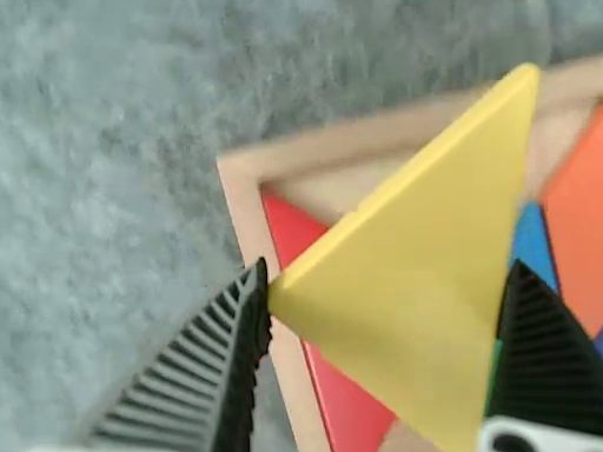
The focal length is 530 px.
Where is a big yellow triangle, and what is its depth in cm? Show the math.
Pixel: (422, 271)
Edge pixels: (323, 235), (507, 268)
Size in pixels = √((507 - 323)² + (268 - 235)²) = 187 px
Actual size ≈ 3.7 cm
Distance from the camera = focal length · actual size / size in pixels = 530 · 3.7 / 187 = 10.5 cm
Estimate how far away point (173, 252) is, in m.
0.162
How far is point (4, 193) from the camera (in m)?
0.161
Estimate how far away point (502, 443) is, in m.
0.076
